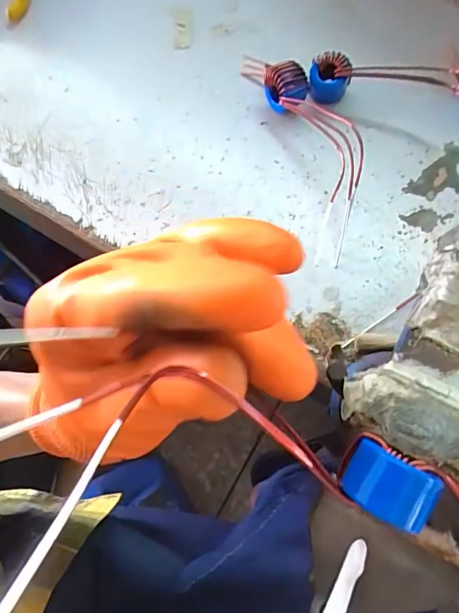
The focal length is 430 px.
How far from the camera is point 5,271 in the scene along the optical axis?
0.71 meters

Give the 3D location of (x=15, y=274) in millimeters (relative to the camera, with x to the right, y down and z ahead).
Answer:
(-361, -54, 719)

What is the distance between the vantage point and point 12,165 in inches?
11.65

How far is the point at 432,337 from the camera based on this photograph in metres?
0.17

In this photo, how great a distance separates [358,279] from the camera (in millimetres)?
257

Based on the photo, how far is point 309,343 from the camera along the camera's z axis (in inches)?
9.60

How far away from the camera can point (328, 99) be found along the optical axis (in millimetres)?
311

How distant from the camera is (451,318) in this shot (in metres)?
0.17

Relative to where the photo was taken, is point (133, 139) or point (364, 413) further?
point (133, 139)

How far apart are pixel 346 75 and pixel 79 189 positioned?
0.20 meters

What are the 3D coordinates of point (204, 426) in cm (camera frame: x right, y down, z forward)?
(-5.3, 25.7, 91.1)

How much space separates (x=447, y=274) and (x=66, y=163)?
252 mm

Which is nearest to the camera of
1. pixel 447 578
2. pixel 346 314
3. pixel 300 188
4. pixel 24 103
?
pixel 447 578

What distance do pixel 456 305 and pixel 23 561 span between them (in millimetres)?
356

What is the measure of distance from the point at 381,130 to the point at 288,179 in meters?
0.08

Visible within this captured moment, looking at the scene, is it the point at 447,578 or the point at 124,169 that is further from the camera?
the point at 124,169

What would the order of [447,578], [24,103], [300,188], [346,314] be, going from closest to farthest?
[447,578]
[346,314]
[300,188]
[24,103]

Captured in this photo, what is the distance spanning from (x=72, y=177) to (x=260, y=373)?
220 millimetres

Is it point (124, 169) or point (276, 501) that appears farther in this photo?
point (276, 501)

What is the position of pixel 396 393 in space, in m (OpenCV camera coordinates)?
(0.058, 0.030, 0.148)

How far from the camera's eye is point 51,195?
28.4cm

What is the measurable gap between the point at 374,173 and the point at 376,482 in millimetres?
216

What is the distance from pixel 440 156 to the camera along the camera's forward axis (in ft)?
0.95
